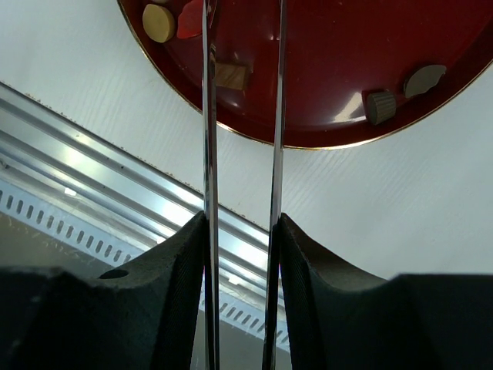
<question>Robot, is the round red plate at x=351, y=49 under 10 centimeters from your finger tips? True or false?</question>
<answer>false</answer>
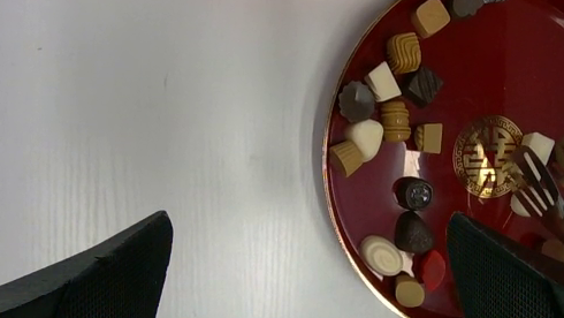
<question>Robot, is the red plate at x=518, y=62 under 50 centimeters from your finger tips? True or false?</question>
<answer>true</answer>
